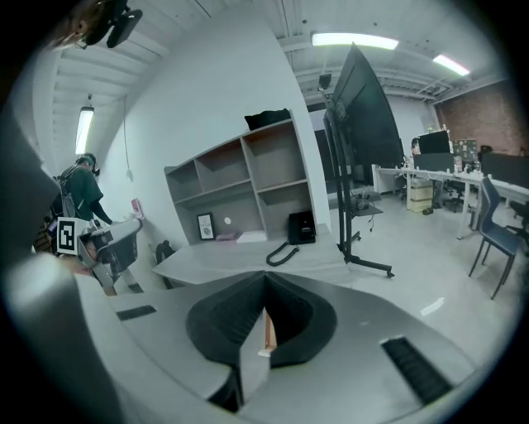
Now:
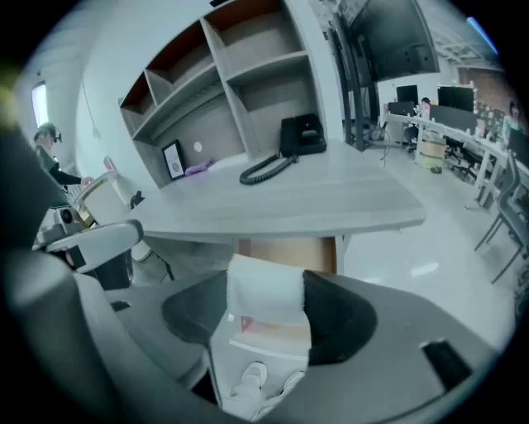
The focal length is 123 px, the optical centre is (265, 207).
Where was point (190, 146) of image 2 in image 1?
[221, 218]
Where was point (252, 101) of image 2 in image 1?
[270, 199]
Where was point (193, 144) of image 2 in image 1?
[223, 218]
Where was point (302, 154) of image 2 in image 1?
[302, 243]
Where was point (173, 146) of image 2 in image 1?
[207, 215]
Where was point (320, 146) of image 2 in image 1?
[311, 240]
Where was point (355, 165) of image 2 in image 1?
[327, 256]
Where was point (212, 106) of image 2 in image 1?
[242, 197]
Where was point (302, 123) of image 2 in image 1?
[302, 221]
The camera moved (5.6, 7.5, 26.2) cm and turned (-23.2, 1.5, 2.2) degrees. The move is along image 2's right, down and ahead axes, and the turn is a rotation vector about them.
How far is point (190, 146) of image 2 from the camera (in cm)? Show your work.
Match in image 1: (221, 218)
Lens distortion: too large to triangulate
Depth by eye ~ 55.7 cm
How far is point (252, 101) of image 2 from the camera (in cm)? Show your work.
Match in image 1: (270, 199)
Lens distortion: too large to triangulate
Depth by eye ~ 39.1 cm
